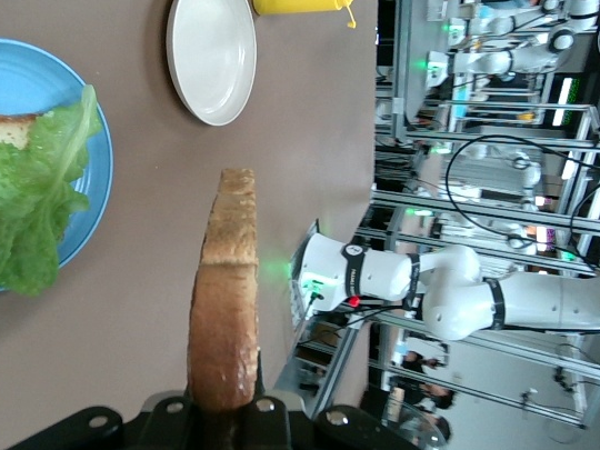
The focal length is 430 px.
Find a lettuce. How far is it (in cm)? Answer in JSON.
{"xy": [3, 215], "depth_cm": 31.6}
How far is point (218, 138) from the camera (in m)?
0.657
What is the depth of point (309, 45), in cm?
93.1
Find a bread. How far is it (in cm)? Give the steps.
Location: (223, 307)
Opposite edges: (193, 291), (256, 291)
Apparent size = 256 − 193 = 63 px
Real size ≈ 1.8 cm
Distance = focal length × real size ÷ apparent size = 430 × 1.8 ÷ 63 = 12.3 cm
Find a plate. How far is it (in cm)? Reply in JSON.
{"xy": [211, 43], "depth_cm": 59.3}
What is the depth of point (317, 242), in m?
1.104
